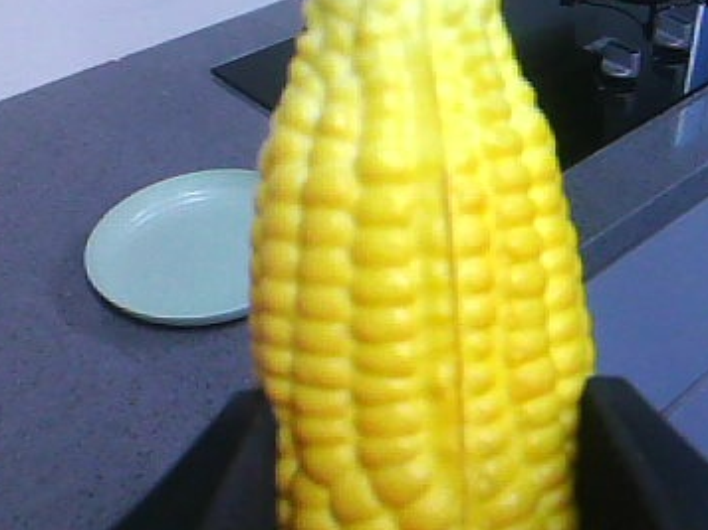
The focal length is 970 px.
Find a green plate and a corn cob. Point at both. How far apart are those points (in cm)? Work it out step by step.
Green plate: at (167, 255), depth ≈ 77.7 cm
Corn cob: at (419, 320), depth ≈ 10.5 cm
Difference across the image ≈ 20.5 cm
Depth difference = 77.7 - 10.5 = 67.2 cm
Total distance = √(difference across the image² + depth difference²) = √(20.5² + 67.2²) = 70.3 cm
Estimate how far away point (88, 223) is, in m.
0.825
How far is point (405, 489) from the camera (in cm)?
10.6
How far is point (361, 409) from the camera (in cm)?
10.6
